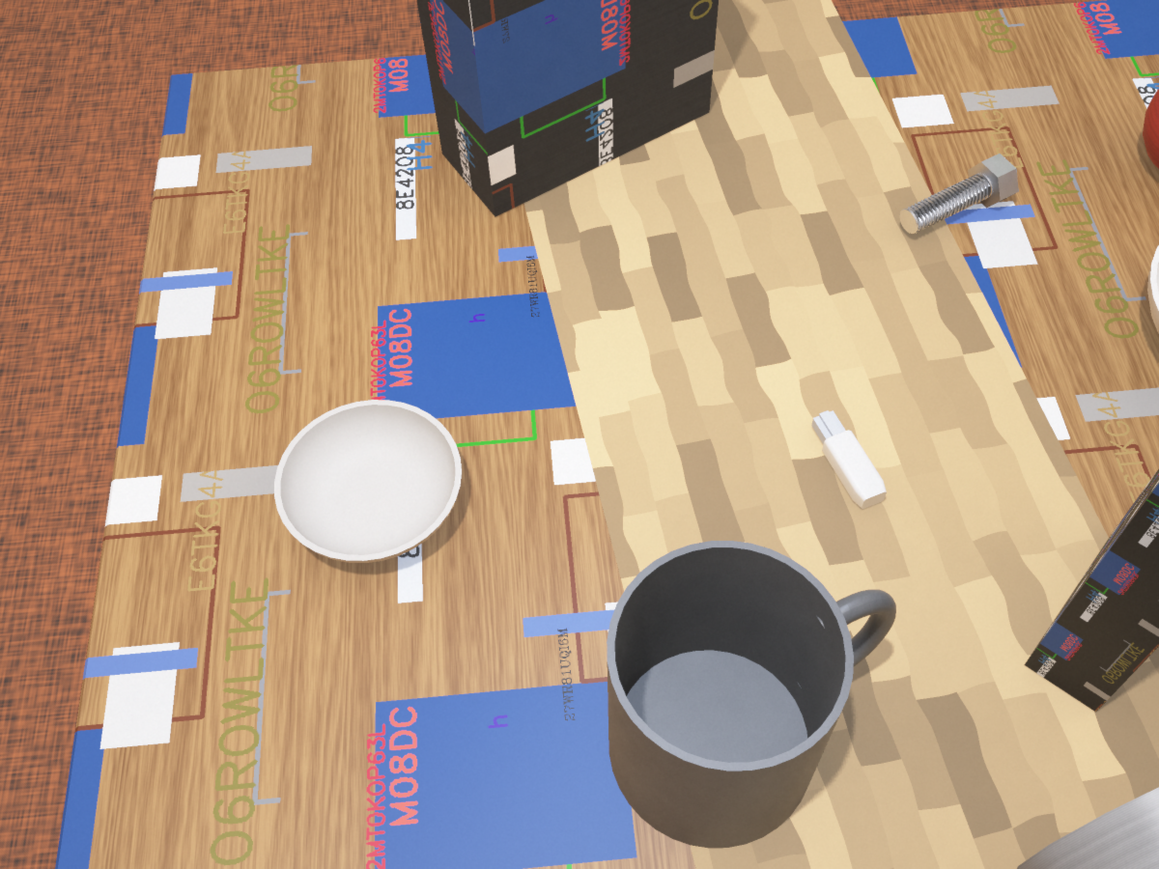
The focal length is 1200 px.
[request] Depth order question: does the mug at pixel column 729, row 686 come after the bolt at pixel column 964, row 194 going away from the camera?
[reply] No
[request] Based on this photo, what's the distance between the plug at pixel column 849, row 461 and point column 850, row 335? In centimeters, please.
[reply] Approximately 9.0 centimeters
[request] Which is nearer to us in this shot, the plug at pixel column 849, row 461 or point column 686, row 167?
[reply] The plug at pixel column 849, row 461
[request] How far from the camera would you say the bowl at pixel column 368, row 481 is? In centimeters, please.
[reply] Approximately 61.1 centimeters
